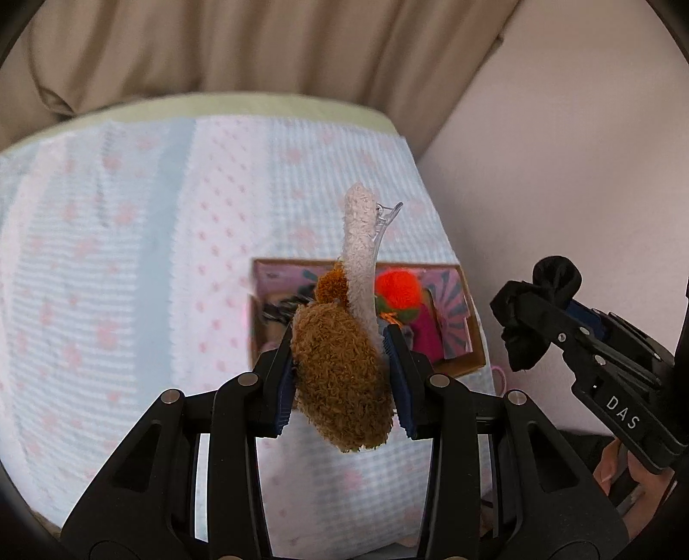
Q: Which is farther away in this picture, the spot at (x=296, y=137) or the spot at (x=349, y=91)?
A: spot at (x=349, y=91)
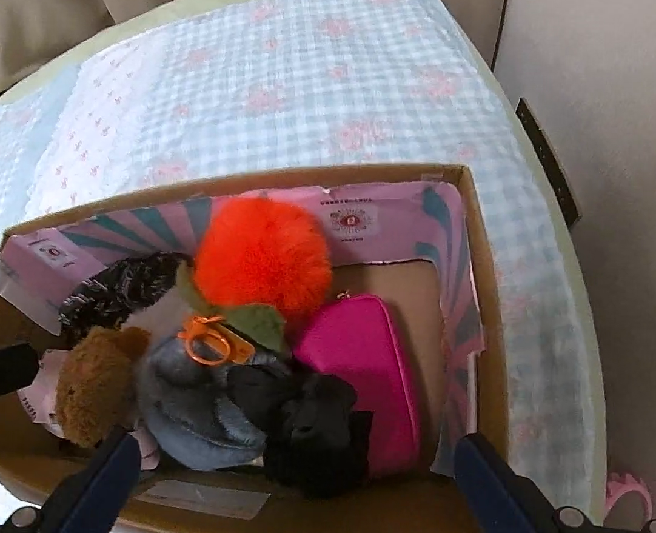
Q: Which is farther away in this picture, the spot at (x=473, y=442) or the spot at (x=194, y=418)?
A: spot at (x=194, y=418)
